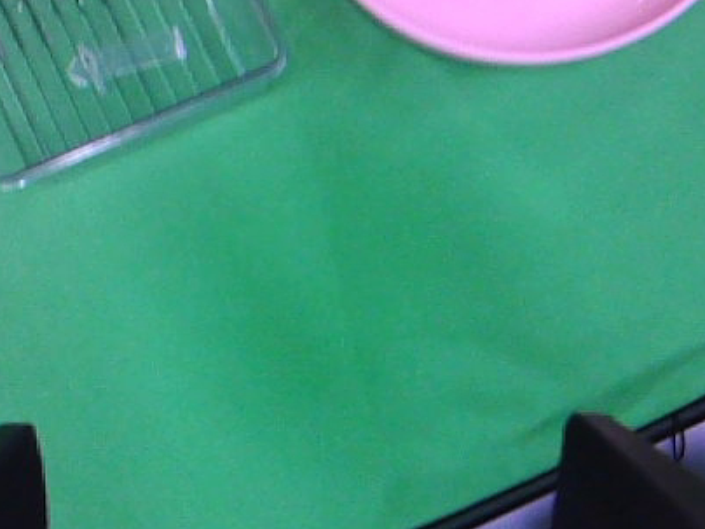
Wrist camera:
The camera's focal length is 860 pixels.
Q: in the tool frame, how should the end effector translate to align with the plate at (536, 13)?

Just 114 millimetres right and 34 millimetres up.

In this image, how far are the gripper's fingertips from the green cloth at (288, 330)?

271 millimetres away.

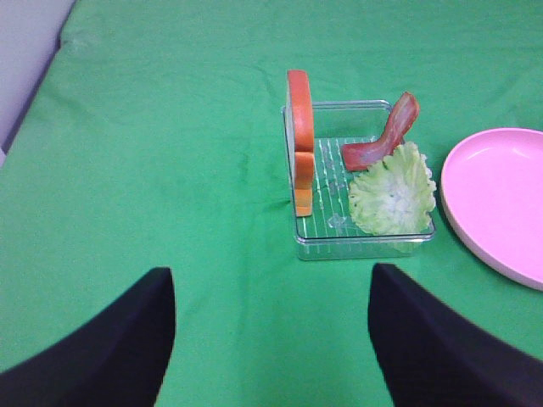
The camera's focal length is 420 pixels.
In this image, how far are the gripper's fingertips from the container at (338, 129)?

432 millimetres away.

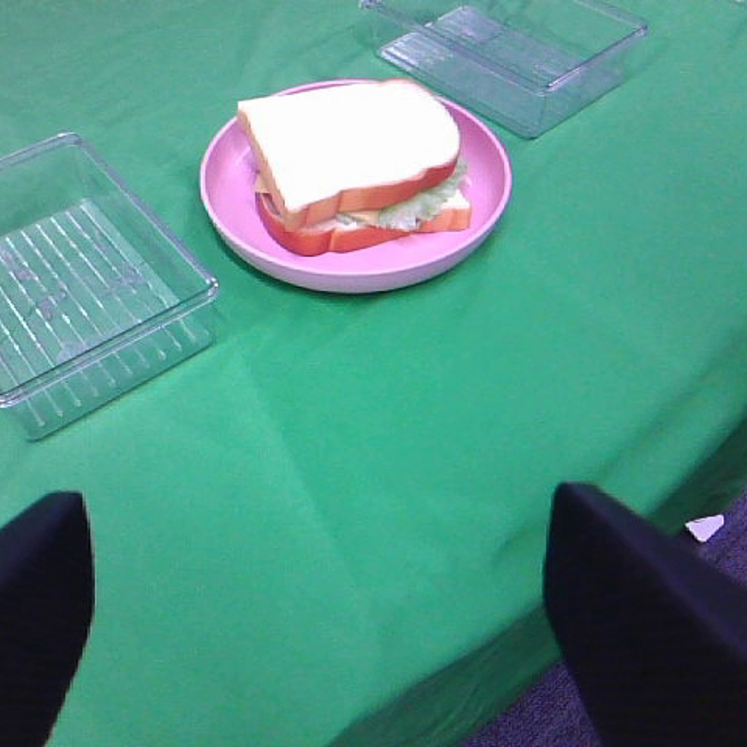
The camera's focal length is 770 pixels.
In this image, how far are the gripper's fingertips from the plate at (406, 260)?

390 millimetres away.

